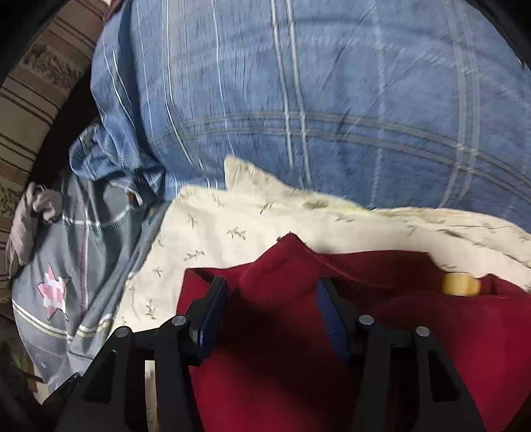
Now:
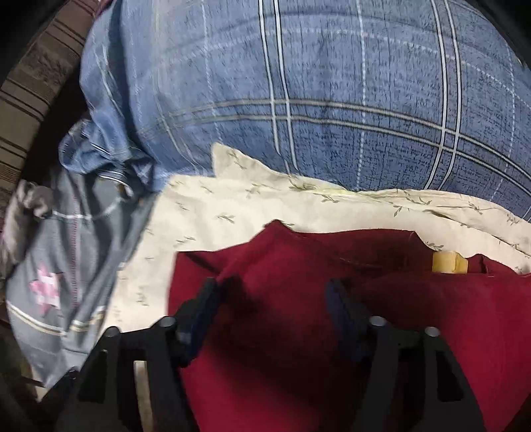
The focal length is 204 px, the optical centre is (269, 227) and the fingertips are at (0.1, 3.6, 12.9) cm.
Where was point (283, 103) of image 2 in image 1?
[297, 117]
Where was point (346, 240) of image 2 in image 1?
[359, 259]
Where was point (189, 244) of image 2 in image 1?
[199, 258]
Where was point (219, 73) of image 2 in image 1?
[232, 83]
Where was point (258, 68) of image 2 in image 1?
[271, 80]
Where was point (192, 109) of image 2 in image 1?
[205, 120]
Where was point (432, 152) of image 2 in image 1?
[448, 170]
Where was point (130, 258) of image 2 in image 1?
[139, 268]
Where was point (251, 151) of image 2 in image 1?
[264, 165]
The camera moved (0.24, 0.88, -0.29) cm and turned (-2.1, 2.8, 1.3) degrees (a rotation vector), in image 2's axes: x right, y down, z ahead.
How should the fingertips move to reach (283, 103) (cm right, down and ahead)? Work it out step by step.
Match in image 1: (297, 117)
Lens distortion: too large to triangulate
Estimated depth ≈ 15.4 cm
Right of the camera ≈ 1.2 cm
Down from the camera ≈ -10.8 cm
Offset = (right, down, depth) − fingertips = (1.2, -10.8, 15.4) − (0.1, 3.6, 12.9) = (1.1, -14.4, 2.5) cm
Between the fingers? no
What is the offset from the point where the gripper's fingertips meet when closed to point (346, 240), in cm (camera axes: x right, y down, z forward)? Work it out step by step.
Match in image 1: (359, 259)
Lens distortion: too large to triangulate
Estimated depth ≈ 14.4 cm
Right of the camera ≈ 5.8 cm
Down from the camera ≈ 0.9 cm
Offset = (right, down, depth) − fingertips = (5.8, 0.9, 14.4) − (0.1, 3.6, 12.9) = (5.7, -2.7, 1.5) cm
Between the fingers? no
